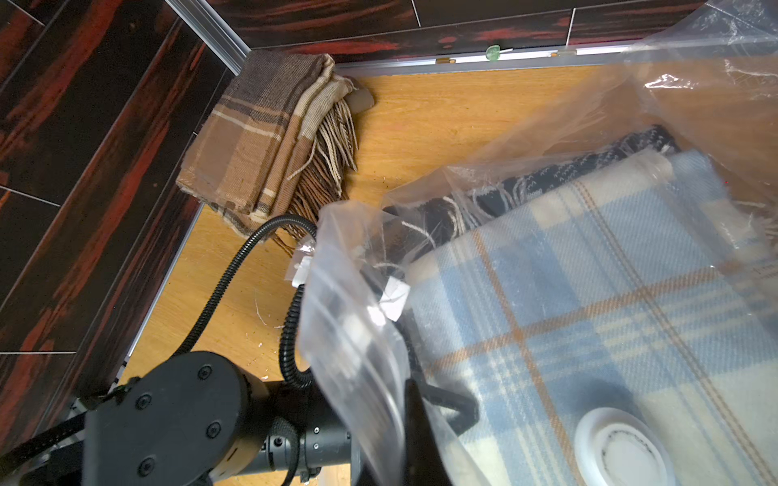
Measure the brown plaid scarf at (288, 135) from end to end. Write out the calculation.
Real size ≈ 26.8 cm
Endpoints: (231, 225), (333, 66)
Size in the image = sqrt((333 - 231)^2 + (225 - 66)^2) = 189 px
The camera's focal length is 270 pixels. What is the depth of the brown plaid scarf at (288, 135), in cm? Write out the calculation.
Distance = focal length * real size / size in the image = 270 * 26.8 / 189 = 38.3 cm
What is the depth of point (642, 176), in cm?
21.7
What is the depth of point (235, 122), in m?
0.43
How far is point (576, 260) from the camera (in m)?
0.22
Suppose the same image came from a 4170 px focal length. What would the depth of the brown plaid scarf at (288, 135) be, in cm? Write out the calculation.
Distance = focal length * real size / size in the image = 4170 * 26.8 / 189 = 591.3 cm
